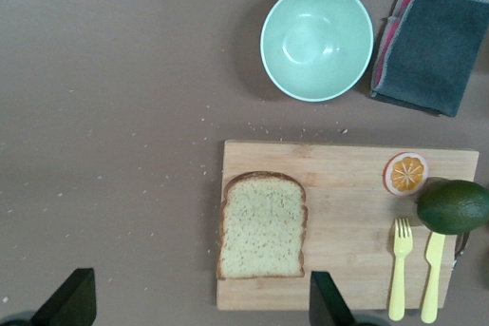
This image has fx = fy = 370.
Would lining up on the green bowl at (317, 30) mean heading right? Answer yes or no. yes
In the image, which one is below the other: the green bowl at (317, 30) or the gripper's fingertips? the gripper's fingertips
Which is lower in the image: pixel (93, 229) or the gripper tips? the gripper tips
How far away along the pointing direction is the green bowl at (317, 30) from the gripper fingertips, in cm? about 27.0 cm
